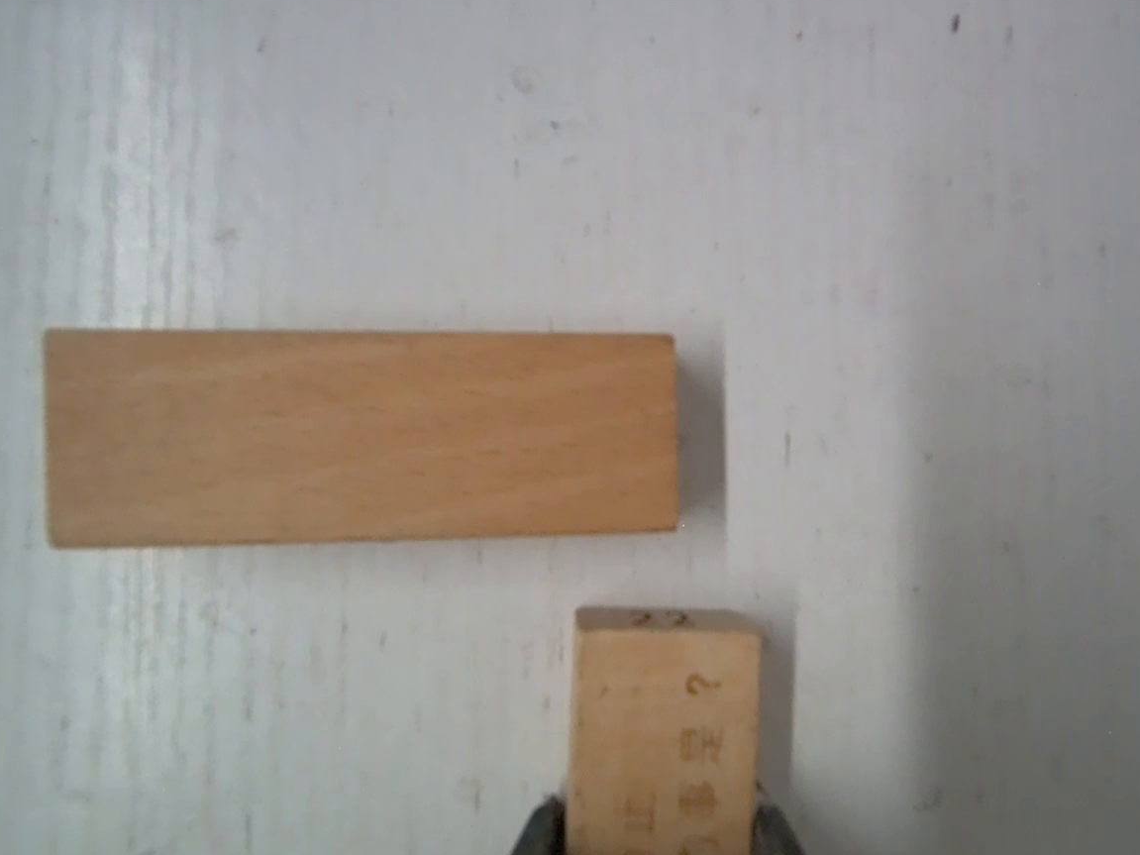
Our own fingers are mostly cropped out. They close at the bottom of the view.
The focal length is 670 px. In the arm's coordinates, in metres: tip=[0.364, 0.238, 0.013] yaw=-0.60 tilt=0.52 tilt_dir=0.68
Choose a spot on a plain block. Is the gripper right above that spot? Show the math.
Plain block: pixel (360, 436)
Spot straight below the gripper: (645, 847)
Gap right in the image ≈ -0.038 m
Gap up in the image ≈ 0.053 m
Image right, in the arm's axes = (cos(yaw), sin(yaw)) = (cos(-0.60), sin(-0.60)) = (0.825, -0.565)
Image up, in the arm's axes = (-sin(yaw), cos(yaw)) = (0.565, 0.825)
Move = gap right × image right + gap up × image up = -0.038 × (0.825, -0.565) + 0.053 × (0.565, 0.825) = (-0.001, 0.065) m
New position = tip + move = (0.364, 0.238) + (-0.001, 0.065) = (0.363, 0.303) m
Distance to move = √((-0.001)² + 0.065²) = 0.065 m
Lined up (within 0.02 m)? 0.065 ≥ 0.02, so no
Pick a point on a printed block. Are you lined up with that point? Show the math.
Printed block: pixel (662, 728)
Spot straight below the gripper: (645, 847)
Gap right in the image ≈ 0.000 m
Gap up in the image ≈ 0.019 m
Image right, in the arm's axes = (cos(yaw), sin(yaw)) = (cos(-0.60), sin(-0.60)) = (0.825, -0.565)
Image up, in the arm's axes = (-sin(yaw), cos(yaw)) = (0.565, 0.825)
Move = gap right × image right + gap up × image up = 0.000 × (0.825, -0.565) + 0.019 × (0.565, 0.825) = (0.011, 0.016) m
New position = tip + move = (0.364, 0.238) + (0.011, 0.016) = (0.375, 0.254) m
Distance to move = √(0.011² + 0.016²) = 0.019 m
Lined up (within 0.02 m)? 0.019 < 0.02, so yes
